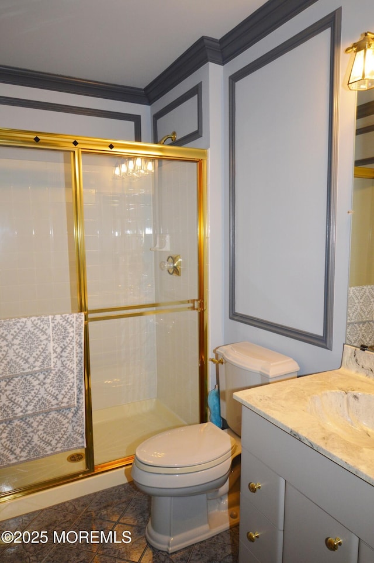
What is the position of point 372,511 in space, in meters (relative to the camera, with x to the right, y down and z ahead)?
(0.43, 0.53, 0.87)

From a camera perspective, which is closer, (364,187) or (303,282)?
(364,187)

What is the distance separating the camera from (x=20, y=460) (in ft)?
6.27

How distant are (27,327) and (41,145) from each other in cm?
88

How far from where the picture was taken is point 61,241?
2.51 m

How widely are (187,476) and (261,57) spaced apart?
6.66ft

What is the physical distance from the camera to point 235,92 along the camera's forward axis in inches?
85.0

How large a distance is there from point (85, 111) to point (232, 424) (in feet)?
7.63

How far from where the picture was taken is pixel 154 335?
113 inches

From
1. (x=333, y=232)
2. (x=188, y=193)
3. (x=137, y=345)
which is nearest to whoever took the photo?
(x=333, y=232)

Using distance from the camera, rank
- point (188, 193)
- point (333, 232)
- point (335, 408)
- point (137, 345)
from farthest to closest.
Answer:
point (137, 345) → point (188, 193) → point (333, 232) → point (335, 408)

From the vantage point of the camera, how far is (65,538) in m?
1.79

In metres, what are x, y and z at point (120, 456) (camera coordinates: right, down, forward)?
(-0.40, 1.05, 2.27)

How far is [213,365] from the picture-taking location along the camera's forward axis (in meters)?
2.43

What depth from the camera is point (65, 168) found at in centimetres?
208

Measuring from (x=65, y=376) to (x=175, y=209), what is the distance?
1.26 meters

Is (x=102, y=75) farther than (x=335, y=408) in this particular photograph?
Yes

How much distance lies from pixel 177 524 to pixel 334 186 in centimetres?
165

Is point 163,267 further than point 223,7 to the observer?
Yes

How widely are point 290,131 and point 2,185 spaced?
1.79 metres

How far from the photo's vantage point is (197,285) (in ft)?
7.89

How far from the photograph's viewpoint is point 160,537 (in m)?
1.73

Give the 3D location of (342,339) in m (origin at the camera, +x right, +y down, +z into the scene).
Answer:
(0.65, 0.25, 1.59)
